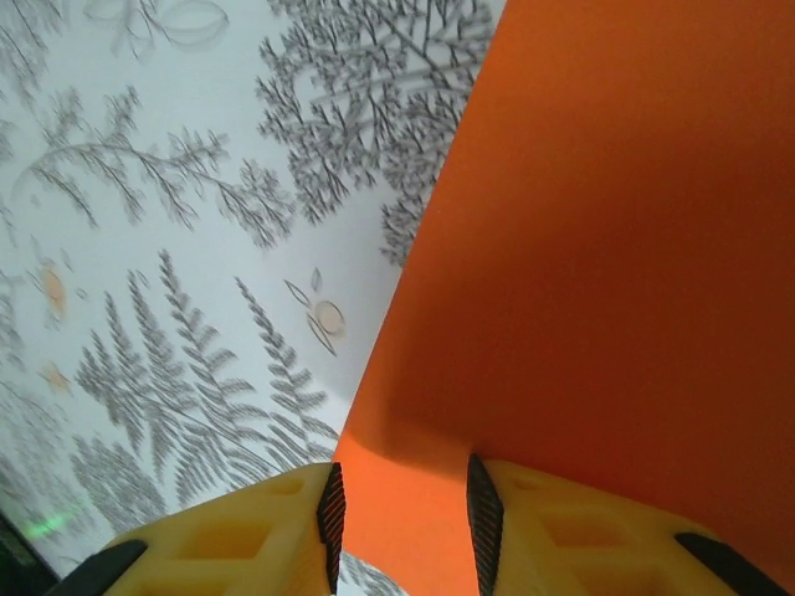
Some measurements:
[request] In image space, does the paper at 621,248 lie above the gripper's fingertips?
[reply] Yes.
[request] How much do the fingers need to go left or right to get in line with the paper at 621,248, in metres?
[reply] Something like 0.030 metres right.
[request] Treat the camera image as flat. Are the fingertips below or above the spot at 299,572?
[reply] The fingertips appear above the spot at 299,572 in the camera image.
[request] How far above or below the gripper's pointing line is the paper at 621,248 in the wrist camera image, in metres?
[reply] It's 0.049 metres up.
